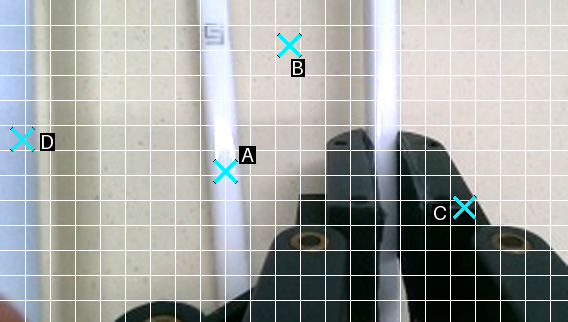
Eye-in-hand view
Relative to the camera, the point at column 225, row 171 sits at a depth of 103 millimetres.
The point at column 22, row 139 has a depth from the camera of 104 millimetres.
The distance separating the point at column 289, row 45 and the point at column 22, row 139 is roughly 63 millimetres.
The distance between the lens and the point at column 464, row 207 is 71 millimetres.
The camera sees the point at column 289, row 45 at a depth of 118 millimetres.
